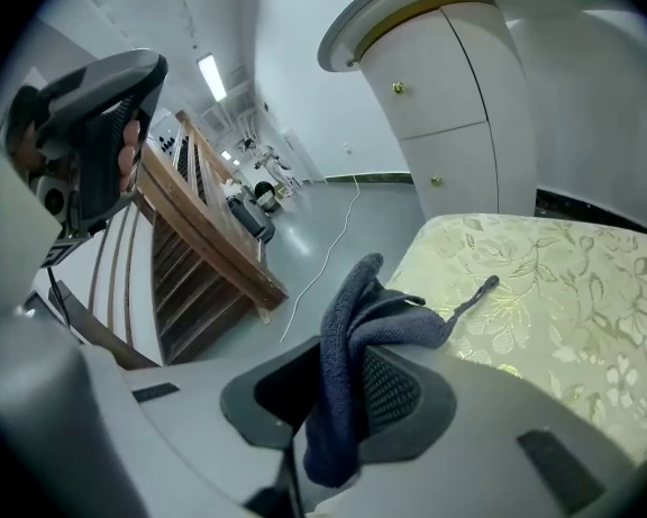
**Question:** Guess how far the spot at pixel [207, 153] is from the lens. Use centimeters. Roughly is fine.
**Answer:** 197cm

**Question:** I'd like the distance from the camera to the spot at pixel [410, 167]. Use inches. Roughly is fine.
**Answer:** 16in

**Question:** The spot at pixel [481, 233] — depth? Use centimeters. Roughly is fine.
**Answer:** 12cm

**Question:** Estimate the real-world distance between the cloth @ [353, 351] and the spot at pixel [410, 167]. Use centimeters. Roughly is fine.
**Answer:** 51cm

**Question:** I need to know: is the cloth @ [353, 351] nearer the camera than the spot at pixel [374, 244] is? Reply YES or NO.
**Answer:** YES

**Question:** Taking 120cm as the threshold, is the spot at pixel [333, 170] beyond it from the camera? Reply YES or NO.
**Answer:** YES

